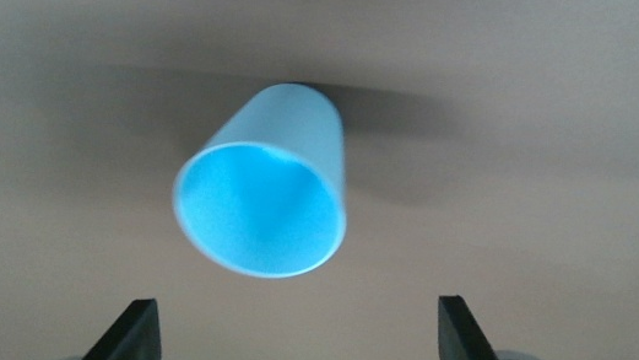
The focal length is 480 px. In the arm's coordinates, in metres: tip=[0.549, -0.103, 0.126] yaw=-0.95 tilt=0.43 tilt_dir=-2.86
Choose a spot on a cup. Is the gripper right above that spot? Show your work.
Cup: pixel (266, 191)
Going straight down, the gripper lands at: (341, 130)
Error right in the image ≈ -0.041 m
Error up in the image ≈ -0.032 m
Image right, in the arm's axes = (cos(yaw), sin(yaw)) = (cos(-0.95), sin(-0.95)) = (0.582, -0.813)
Image up, in the arm's axes = (-sin(yaw), cos(yaw)) = (0.813, 0.582)
Move = error right * image right + error up * image up = -0.041 * (0.582, -0.813) + (-0.032) * (0.813, 0.582) = (-0.050, 0.015) m
Target = tip + move = (0.549, -0.103) + (-0.050, 0.015) = (0.499, -0.088) m
Length of the move = sqrt((-0.050)^2 + 0.015^2) = 0.052 m
Lined up (within 0.02 m)? 0.052 >= 0.02, so no
